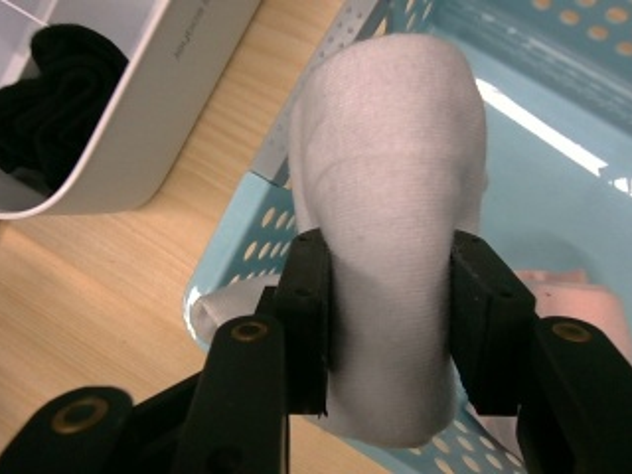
> How far away from the viewer does the white divided box at (174, 60) sit, in centimetres?
19.3
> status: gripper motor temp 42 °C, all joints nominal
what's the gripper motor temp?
42 °C
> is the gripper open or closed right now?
It's closed around a folded light-colored cloth item.
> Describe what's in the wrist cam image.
A black gripper holds a folded light grey or white cloth item over a blue perforated basket, with a white bin containing black fabric beside it on a wood-look surface.
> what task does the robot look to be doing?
Sorting folded laundry
